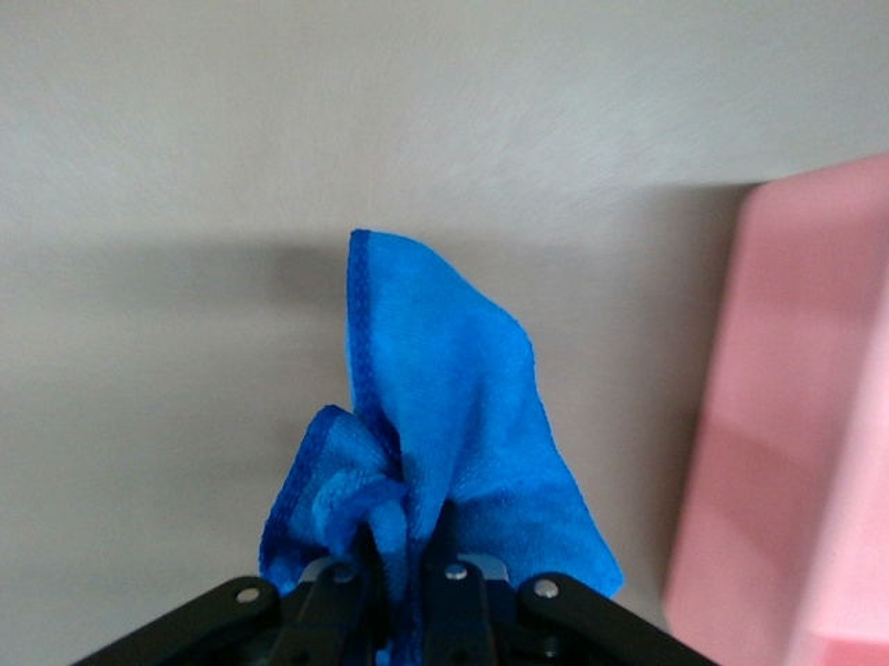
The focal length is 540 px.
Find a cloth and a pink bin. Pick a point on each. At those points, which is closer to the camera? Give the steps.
Cloth: pixel (446, 423), depth ≈ 15.1 cm
Pink bin: pixel (779, 582), depth ≈ 17.7 cm
Depths: 15.1 < 17.7
Closer: cloth
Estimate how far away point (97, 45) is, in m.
0.219
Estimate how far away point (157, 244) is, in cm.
23.8
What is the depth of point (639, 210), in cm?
23.0
